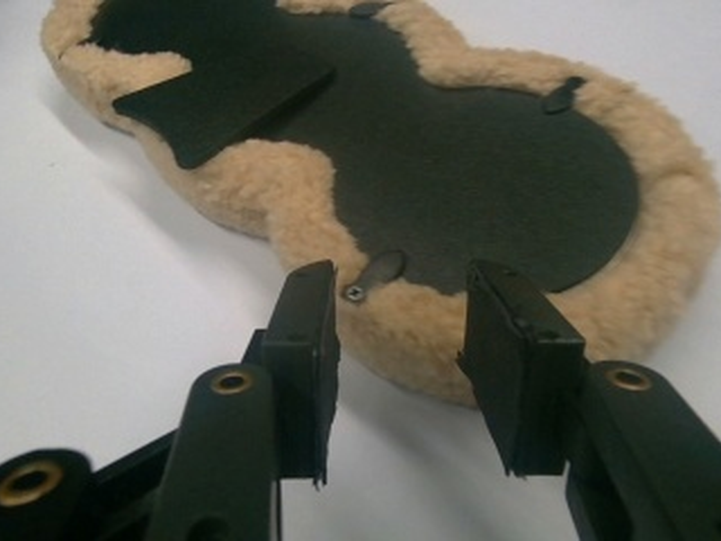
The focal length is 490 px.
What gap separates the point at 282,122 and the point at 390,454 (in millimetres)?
117

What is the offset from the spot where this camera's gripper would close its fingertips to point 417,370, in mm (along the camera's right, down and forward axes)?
(5, 17, 2)

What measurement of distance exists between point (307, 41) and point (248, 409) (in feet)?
0.587

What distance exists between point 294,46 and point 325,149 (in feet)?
0.192

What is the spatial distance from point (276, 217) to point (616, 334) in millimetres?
98

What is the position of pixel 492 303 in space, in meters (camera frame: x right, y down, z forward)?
(0.022, 0.005, 0.083)

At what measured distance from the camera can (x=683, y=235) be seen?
0.449 feet

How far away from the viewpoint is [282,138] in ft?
0.566

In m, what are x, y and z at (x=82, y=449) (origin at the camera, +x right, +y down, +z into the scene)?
(-0.079, 0.051, 0.138)

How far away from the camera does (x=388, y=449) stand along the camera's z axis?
0.132 m

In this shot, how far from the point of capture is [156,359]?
6.02 inches

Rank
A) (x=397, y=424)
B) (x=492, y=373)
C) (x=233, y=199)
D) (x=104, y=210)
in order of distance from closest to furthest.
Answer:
(x=492, y=373) < (x=397, y=424) < (x=233, y=199) < (x=104, y=210)

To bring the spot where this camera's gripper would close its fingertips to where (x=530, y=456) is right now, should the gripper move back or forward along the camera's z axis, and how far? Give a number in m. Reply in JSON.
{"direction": "back", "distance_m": 0.039}

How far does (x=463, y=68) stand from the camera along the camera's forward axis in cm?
18.7

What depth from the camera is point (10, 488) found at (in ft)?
0.171

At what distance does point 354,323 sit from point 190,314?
0.068 meters

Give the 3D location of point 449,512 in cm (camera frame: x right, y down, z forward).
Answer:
(2.2, 6.1, 12.3)

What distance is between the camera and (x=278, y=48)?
196 mm

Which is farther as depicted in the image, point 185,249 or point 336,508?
point 185,249

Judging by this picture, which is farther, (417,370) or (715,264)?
(715,264)

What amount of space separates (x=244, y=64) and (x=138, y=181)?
0.064 m

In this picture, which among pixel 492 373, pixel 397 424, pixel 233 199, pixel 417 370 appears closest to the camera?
pixel 492 373

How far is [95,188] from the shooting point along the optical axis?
198 mm

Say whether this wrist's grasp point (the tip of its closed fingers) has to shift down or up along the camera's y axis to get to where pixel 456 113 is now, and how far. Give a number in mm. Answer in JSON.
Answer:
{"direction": "up", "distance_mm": 64}

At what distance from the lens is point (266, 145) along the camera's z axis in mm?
168

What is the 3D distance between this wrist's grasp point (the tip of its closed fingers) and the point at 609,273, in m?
0.055
